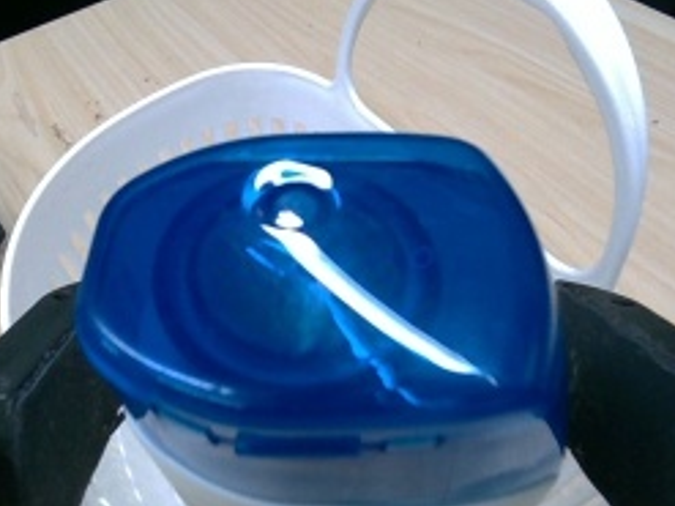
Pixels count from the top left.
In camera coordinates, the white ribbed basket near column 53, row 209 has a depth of 15.4 cm.
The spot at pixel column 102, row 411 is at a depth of 8.6 cm.
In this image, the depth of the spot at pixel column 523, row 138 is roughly 31.4 cm.
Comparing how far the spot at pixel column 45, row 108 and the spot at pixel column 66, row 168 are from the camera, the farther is the spot at pixel column 45, row 108.
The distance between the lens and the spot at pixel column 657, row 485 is 7.6 cm.
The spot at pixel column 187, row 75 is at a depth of 34.7 cm.
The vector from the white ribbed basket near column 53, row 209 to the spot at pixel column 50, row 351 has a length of 9.6 cm.
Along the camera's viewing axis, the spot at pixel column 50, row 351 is 7.0 cm out.
